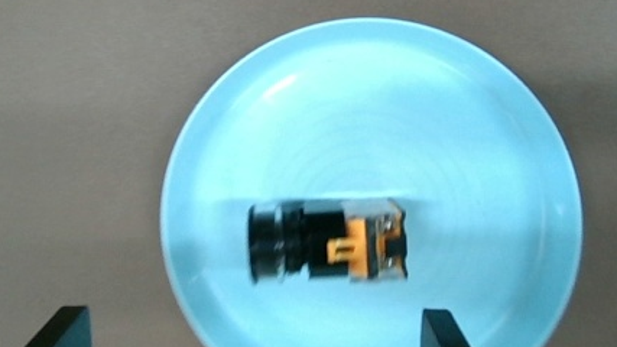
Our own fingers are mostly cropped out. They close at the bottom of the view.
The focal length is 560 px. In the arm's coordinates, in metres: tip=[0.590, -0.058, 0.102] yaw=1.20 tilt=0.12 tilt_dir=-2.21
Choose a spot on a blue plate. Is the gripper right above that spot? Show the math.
Blue plate: pixel (301, 151)
Going straight down, the gripper lands at: (285, 269)
Error right in the picture ≈ 0.004 m
Error up in the picture ≈ 0.045 m
Picture right, in the arm's axes = (cos(yaw), sin(yaw)) = (cos(1.20), sin(1.20)) = (0.362, 0.932)
Picture up, in the arm's axes = (-sin(yaw), cos(yaw)) = (-0.932, 0.362)
Move = error right × picture right + error up × picture up = 0.004 × (0.362, 0.932) + 0.045 × (-0.932, 0.362) = (-0.040, 0.020) m
Goal = tip + move = (0.590, -0.058) + (-0.040, 0.020) = (0.550, -0.038) m
Distance to move = √((-0.040)² + 0.020²) = 0.045 m
Lined up (within 0.02 m)? 0.045 ≥ 0.02, so no
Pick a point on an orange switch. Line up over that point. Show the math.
Orange switch: pixel (325, 242)
Going straight down, the gripper lands at: (285, 269)
Error right in the picture ≈ 0.017 m
Error up in the picture ≈ 0.012 m
Picture right, in the arm's axes = (cos(yaw), sin(yaw)) = (cos(1.20), sin(1.20)) = (0.362, 0.932)
Picture up, in the arm's axes = (-sin(yaw), cos(yaw)) = (-0.932, 0.362)
Move = error right × picture right + error up × picture up = 0.017 × (0.362, 0.932) + 0.012 × (-0.932, 0.362) = (-0.005, 0.020) m
Goal = tip + move = (0.590, -0.058) + (-0.005, 0.020) = (0.585, -0.038) m
Distance to move = √((-0.005)² + 0.020²) = 0.021 m
Lined up to begin with (within 0.02 m)? 0.021 ≥ 0.02, so no
